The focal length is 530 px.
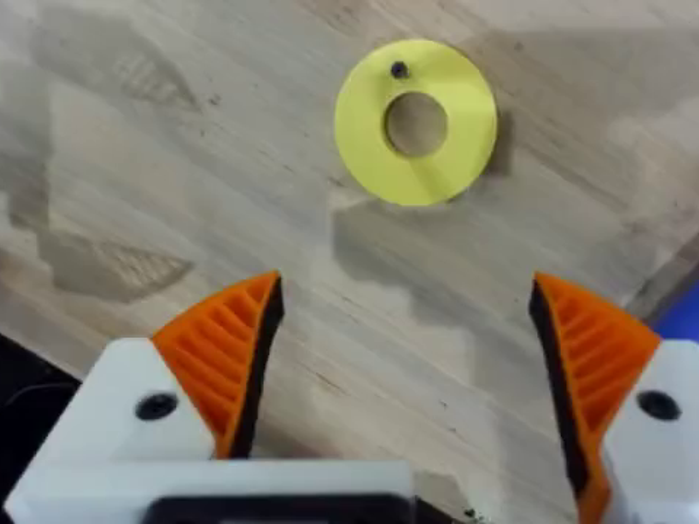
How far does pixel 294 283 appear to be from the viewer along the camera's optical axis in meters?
0.353

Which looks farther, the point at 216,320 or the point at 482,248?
the point at 482,248

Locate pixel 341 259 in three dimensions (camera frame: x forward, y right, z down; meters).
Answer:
(0.341, -0.005, -0.001)

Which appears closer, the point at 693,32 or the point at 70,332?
the point at 693,32

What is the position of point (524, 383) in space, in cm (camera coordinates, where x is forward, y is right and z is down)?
(34.7, 11.7, 8.1)

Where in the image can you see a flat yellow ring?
[415, 122]

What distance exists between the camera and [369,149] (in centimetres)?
29.6

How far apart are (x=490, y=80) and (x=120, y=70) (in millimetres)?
216

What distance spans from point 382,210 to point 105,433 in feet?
0.708

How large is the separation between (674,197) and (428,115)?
0.481 feet

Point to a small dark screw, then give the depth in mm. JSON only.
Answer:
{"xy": [399, 67], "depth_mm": 271}

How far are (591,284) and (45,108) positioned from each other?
0.353 metres

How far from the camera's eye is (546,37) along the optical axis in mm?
271

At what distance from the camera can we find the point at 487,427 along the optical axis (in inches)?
14.36

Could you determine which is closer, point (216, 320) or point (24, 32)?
point (216, 320)

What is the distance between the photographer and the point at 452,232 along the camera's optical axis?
320 millimetres

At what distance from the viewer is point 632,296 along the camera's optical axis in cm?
31.2

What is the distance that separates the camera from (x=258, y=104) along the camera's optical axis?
0.315 m

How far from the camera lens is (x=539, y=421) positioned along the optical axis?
1.164 feet
